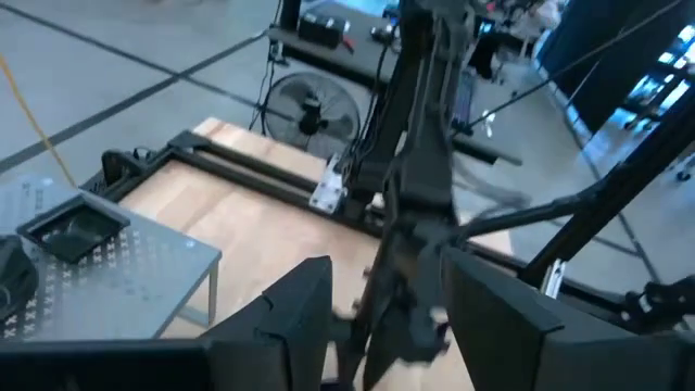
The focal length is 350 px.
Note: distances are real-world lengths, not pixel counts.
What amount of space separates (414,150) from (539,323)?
332 mm

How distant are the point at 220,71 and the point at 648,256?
3582mm

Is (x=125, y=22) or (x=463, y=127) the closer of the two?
(x=463, y=127)

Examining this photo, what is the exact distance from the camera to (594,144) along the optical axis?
3.715m

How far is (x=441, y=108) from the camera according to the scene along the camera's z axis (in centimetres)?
39.1

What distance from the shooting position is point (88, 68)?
227.2 cm

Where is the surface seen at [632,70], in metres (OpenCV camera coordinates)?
(2.796, -1.277, 3.442)

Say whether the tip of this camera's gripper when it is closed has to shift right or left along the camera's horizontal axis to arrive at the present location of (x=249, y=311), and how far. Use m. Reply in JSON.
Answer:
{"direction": "left", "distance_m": 0.030}

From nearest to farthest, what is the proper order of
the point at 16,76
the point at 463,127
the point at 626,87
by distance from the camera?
1. the point at 463,127
2. the point at 16,76
3. the point at 626,87

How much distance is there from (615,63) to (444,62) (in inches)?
171.02

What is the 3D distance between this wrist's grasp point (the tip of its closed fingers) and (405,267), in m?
0.226

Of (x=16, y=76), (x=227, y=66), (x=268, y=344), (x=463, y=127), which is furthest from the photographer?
(x=227, y=66)

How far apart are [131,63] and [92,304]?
2.754 meters

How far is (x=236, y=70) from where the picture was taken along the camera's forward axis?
283.8 cm

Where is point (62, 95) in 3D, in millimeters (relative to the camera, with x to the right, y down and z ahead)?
(-1665, -602, 2012)

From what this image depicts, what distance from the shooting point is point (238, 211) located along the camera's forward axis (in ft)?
2.058

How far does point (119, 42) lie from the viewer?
2.628 m

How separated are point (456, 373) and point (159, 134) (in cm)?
204.9

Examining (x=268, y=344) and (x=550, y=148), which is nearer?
(x=268, y=344)

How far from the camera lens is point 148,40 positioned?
2.769m

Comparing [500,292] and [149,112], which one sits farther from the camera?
[149,112]

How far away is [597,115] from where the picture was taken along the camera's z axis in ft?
12.332

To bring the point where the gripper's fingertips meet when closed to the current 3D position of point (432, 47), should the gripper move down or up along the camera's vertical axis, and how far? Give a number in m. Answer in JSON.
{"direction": "up", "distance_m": 0.190}

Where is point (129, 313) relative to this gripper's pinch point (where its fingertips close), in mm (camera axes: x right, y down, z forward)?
(-198, 79, 188)

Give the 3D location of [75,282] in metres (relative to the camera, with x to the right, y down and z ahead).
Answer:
(-0.239, 0.073, 0.303)

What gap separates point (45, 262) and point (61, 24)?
3.216 meters

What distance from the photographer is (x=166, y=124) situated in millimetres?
2092
